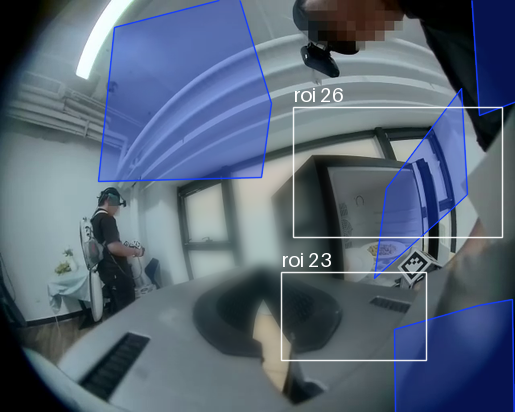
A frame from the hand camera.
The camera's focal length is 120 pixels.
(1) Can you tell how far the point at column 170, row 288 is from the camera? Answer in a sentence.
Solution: Measured from the camera, the point at column 170, row 288 is 6.1 centimeters away.
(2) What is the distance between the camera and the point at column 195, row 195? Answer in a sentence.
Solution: From the viewpoint of this photo, the point at column 195, row 195 is 151.1 centimeters away.
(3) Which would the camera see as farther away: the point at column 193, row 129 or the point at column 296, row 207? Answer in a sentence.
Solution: Depth comparison of the point at column 193, row 129 and the point at column 296, row 207: the farther is the point at column 193, row 129.
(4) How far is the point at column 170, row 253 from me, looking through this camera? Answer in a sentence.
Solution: The depth of the point at column 170, row 253 is 133.0 centimeters.
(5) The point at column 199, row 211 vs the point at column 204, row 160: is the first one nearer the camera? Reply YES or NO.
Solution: NO
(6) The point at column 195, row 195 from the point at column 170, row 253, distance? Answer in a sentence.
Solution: The point at column 170, row 253 lies at a distance from the point at column 195, row 195 of about 84.0 centimeters.
